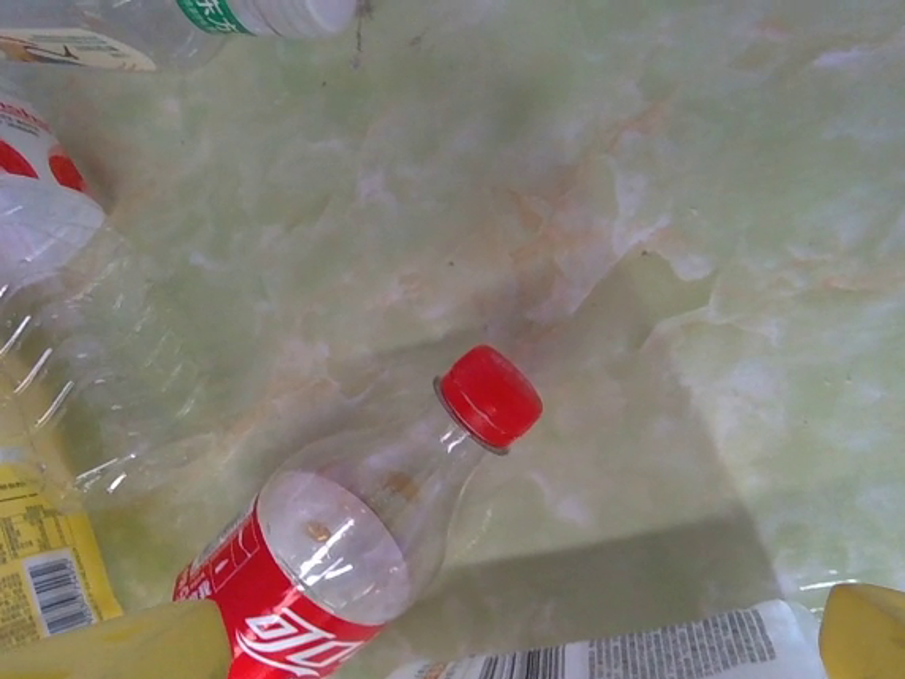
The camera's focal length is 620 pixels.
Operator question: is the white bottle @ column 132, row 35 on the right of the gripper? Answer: no
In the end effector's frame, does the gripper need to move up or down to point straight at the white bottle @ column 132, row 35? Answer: up
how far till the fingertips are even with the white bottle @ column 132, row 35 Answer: 17.0 cm
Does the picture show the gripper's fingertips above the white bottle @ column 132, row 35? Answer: no
